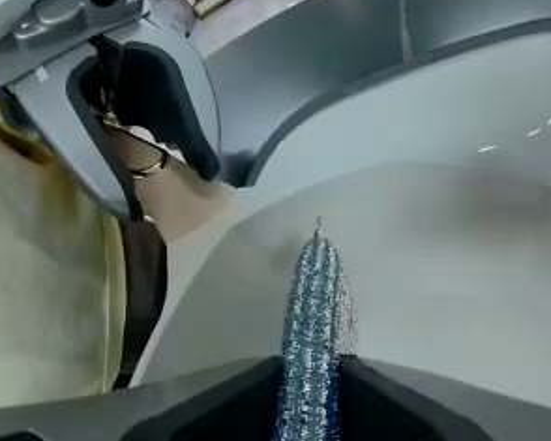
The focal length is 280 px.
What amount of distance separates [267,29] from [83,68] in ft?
0.753

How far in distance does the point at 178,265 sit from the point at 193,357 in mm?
43

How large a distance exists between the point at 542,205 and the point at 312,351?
197 mm

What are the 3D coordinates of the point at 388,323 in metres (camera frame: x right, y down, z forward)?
(0.085, 0.080, 0.199)

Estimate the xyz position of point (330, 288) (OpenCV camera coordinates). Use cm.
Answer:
(2.2, 2.8, 11.2)

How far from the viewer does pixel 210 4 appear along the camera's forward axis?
254.1 cm

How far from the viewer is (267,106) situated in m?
0.233

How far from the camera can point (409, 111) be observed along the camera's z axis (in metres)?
0.183

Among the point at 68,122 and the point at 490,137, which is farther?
the point at 490,137

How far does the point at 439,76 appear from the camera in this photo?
166 millimetres

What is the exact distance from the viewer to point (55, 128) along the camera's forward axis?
0.396 ft

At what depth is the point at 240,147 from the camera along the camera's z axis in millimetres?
231

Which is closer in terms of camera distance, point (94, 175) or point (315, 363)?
point (315, 363)

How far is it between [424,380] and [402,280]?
0.459ft

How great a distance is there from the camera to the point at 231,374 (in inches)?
3.48

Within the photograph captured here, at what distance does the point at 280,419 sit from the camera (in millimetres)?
86

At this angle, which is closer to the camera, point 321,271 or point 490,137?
point 321,271

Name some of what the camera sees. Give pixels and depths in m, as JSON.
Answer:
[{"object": "flat blue glittery scrubber", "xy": [310, 301], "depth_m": 0.111}, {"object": "cream round pan", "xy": [520, 282], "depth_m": 0.164}]
